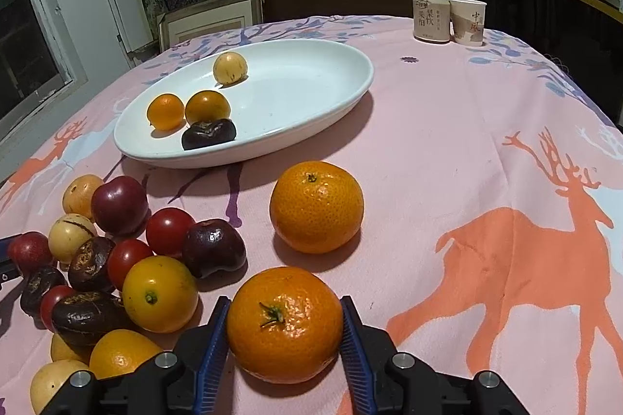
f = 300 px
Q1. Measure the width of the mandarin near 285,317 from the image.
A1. Around 4.1cm.

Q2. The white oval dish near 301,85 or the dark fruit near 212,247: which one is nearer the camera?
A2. The dark fruit.

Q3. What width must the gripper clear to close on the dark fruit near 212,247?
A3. Around 3.1cm.

